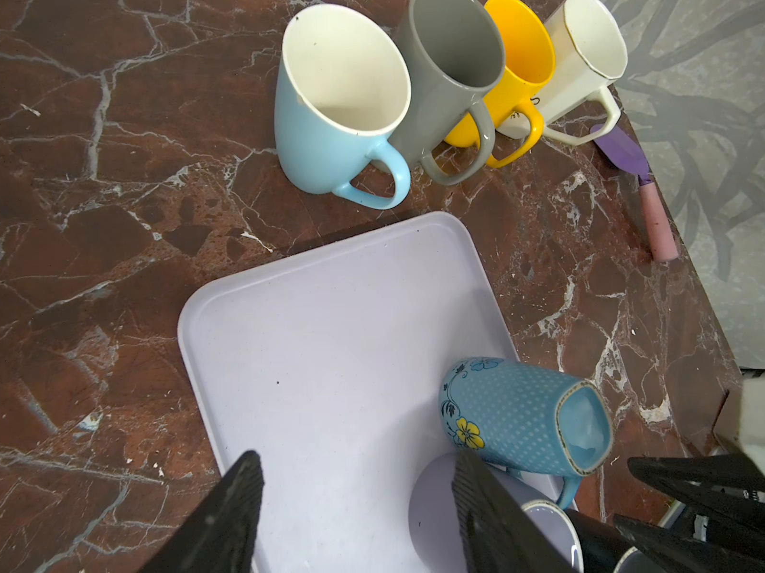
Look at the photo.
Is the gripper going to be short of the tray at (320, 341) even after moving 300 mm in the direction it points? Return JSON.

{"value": false}

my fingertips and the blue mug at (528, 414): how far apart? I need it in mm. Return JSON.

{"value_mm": 167}

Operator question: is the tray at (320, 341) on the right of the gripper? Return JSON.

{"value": false}

